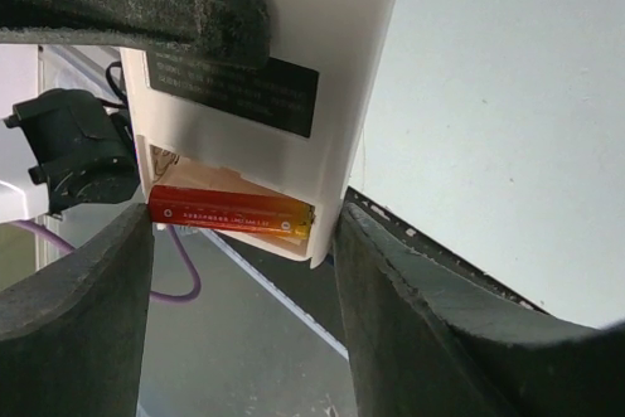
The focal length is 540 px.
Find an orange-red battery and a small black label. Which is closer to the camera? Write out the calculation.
Orange-red battery: at (260, 214), depth: about 13.2 cm
Small black label: at (267, 95), depth: about 10.3 cm
Comparison: 10.3 < 13.2
Closer: small black label
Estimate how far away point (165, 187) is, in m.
0.14
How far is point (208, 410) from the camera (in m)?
0.59
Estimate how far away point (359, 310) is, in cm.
12.0
